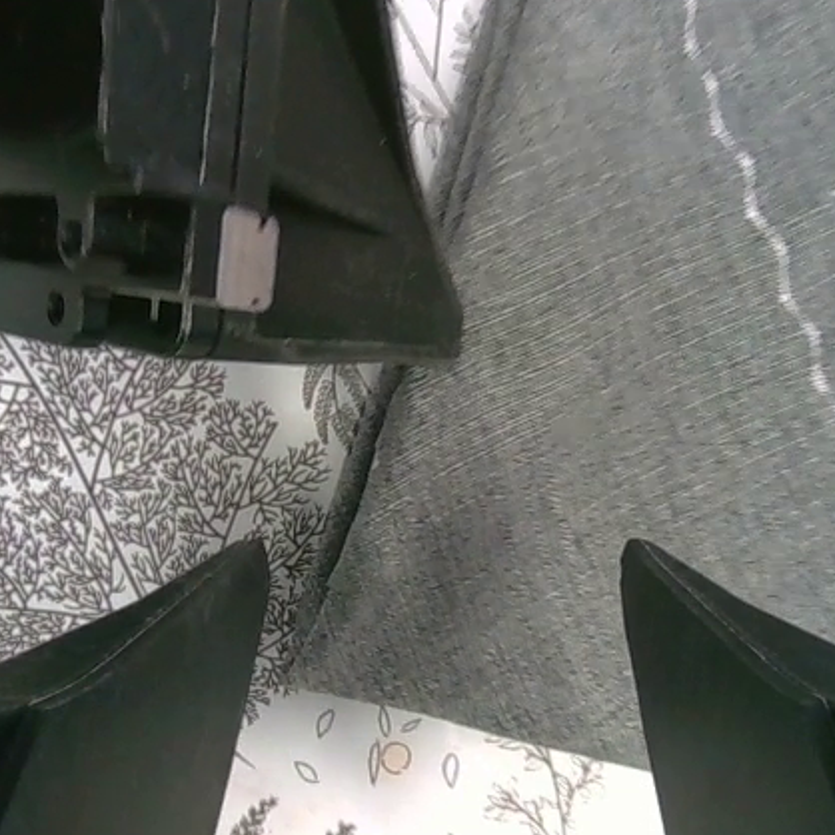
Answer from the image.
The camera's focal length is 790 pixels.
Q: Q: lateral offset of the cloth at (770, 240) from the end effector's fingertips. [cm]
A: 8.4 centimeters right
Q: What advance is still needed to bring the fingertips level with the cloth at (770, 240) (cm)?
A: 9.1 centimeters
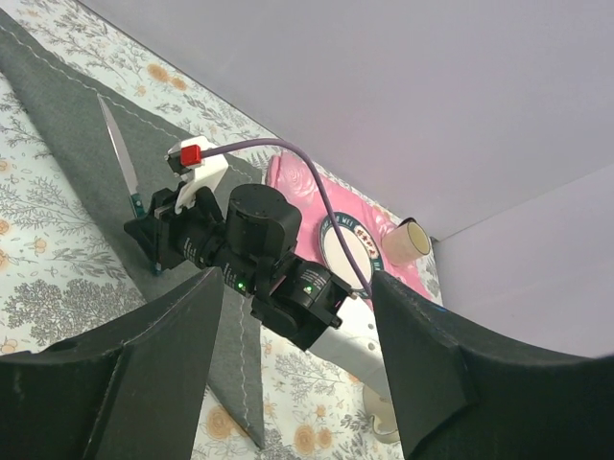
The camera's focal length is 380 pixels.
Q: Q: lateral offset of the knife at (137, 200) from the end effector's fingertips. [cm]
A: 20.2 centimeters left
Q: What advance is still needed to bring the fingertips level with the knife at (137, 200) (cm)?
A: 24.8 centimeters
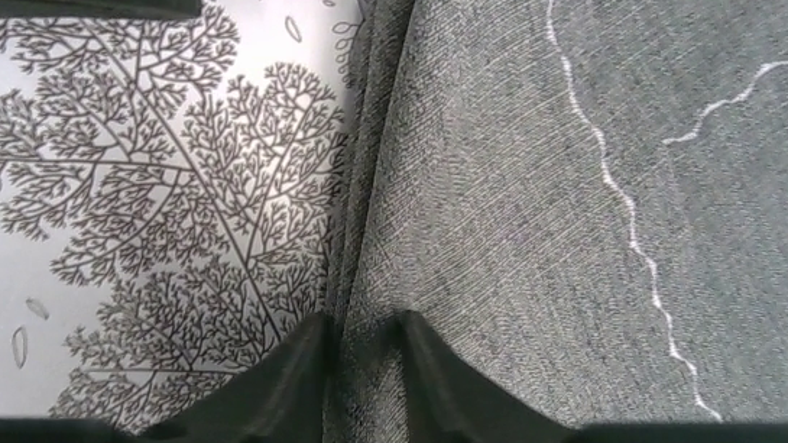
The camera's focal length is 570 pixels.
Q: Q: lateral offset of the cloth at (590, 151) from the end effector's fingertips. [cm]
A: 6.6 centimeters right
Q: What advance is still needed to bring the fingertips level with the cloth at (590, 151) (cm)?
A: 4.8 centimeters
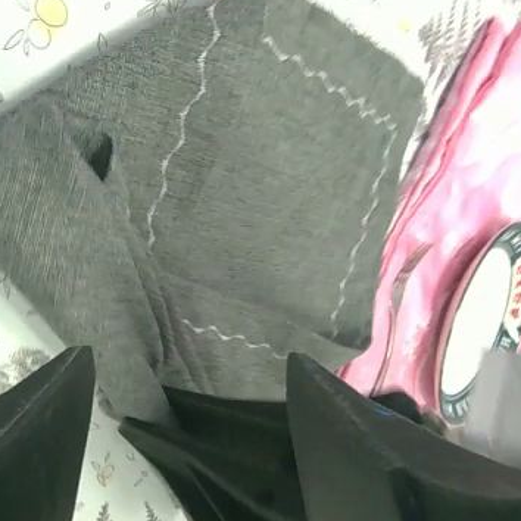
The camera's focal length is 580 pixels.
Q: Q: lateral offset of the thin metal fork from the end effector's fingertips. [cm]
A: 17.2 centimeters right
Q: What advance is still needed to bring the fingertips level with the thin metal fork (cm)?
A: 22.2 centimeters
